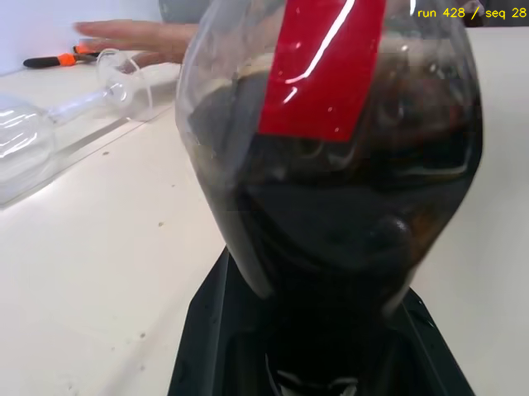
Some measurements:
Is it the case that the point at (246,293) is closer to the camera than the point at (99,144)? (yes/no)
yes
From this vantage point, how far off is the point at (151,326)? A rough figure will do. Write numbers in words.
six inches
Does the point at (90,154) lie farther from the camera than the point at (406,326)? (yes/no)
yes
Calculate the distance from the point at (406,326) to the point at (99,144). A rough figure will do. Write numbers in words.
twelve inches
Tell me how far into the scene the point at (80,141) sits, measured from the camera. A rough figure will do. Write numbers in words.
twelve inches
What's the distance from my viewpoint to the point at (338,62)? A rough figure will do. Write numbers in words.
three inches
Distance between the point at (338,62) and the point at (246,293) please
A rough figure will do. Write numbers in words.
two inches
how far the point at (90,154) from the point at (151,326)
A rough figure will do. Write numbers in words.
eight inches
